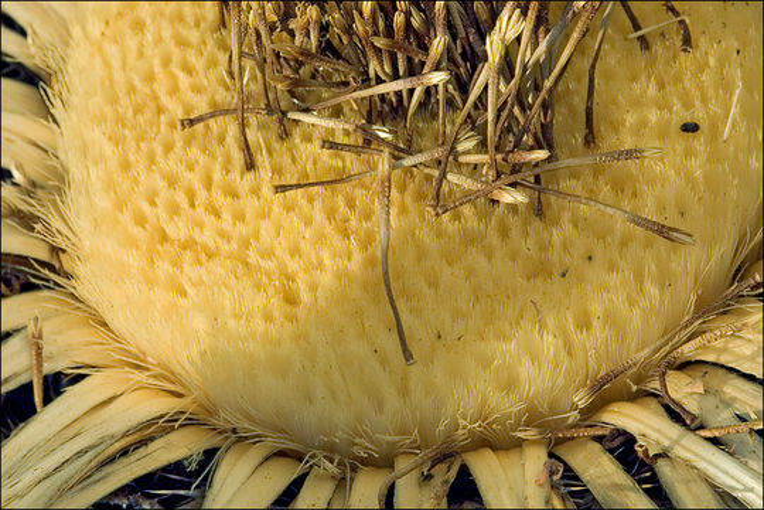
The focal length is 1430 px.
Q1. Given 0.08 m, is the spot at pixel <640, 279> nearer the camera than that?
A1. No.

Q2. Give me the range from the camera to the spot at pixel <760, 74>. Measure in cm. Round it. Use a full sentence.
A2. The depth of the spot at pixel <760, 74> is 14 cm.

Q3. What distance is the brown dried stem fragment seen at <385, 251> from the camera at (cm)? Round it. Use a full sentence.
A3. The brown dried stem fragment seen at <385, 251> sits 13 cm from the camera.

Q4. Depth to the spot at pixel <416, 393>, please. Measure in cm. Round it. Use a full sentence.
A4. The spot at pixel <416, 393> appears at a camera distance of 13 cm.

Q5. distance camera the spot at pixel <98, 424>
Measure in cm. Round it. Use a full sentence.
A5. The spot at pixel <98, 424> is at a depth of 14 cm.

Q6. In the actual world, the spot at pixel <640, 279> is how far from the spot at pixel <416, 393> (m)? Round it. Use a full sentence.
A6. The spot at pixel <640, 279> and the spot at pixel <416, 393> are 0.02 m apart.

